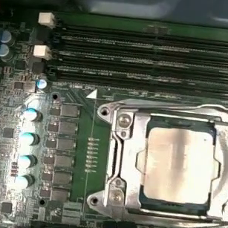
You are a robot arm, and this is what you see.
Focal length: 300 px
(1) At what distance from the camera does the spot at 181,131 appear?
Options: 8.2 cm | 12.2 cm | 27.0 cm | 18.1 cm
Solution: 18.1 cm
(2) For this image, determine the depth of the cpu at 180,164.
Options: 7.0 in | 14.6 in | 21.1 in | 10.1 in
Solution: 7.0 in
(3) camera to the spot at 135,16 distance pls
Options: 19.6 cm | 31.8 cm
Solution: 19.6 cm
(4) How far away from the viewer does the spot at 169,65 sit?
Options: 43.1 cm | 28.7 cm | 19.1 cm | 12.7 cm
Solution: 19.1 cm
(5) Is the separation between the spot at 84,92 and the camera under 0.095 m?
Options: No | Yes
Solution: No
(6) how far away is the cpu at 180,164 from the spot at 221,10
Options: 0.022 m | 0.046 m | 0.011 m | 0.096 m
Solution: 0.096 m
